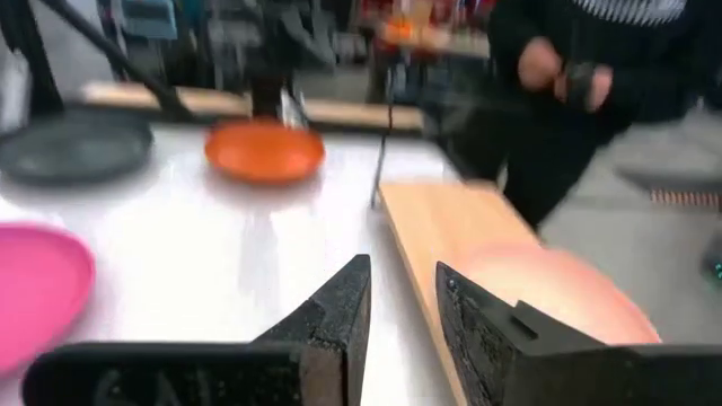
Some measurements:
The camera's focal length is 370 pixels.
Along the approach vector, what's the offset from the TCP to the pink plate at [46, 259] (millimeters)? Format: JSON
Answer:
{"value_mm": 222}
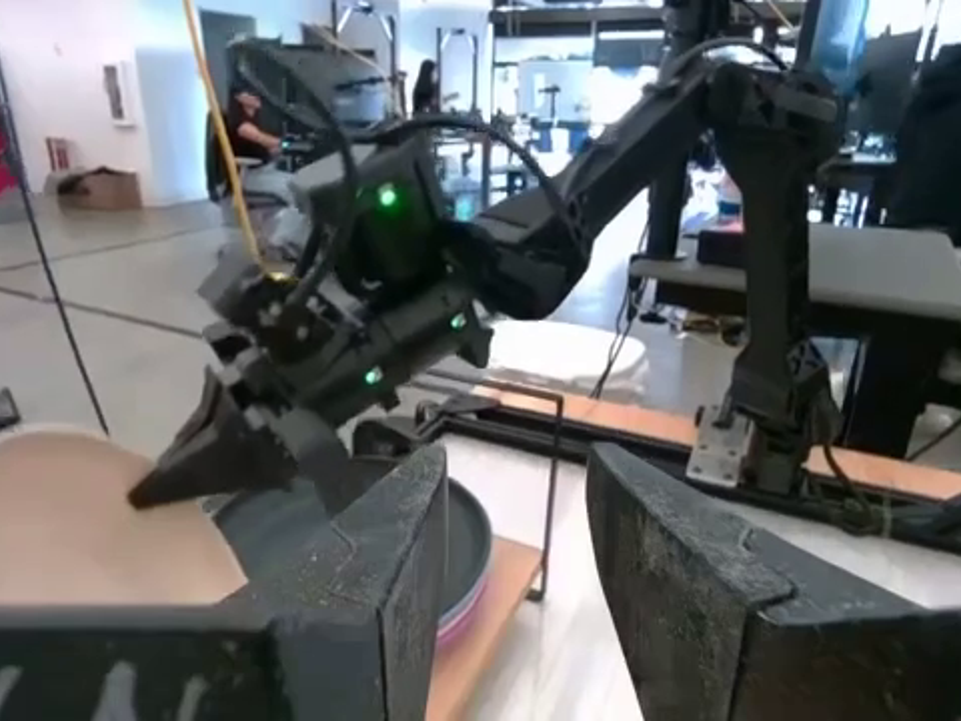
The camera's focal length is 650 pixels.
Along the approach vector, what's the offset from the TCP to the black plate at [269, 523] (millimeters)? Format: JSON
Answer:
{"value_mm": 300}
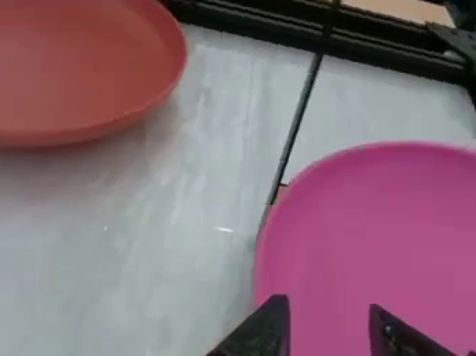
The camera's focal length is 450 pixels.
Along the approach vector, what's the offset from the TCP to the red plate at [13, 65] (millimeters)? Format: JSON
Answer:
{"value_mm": 234}
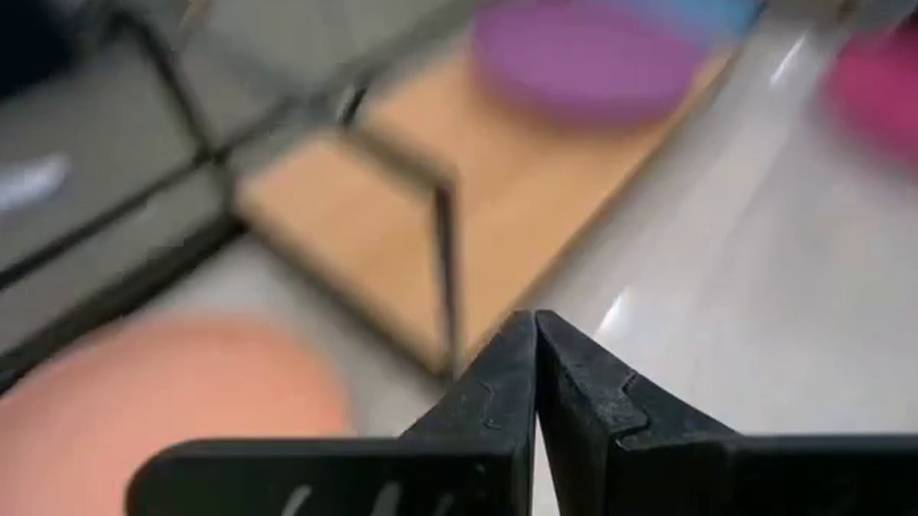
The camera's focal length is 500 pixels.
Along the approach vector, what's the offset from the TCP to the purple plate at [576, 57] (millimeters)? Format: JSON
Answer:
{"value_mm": 317}
